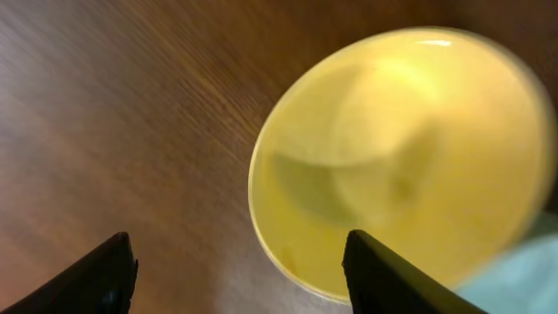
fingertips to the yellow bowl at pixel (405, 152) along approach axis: 8 cm
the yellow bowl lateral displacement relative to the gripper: 9 cm right
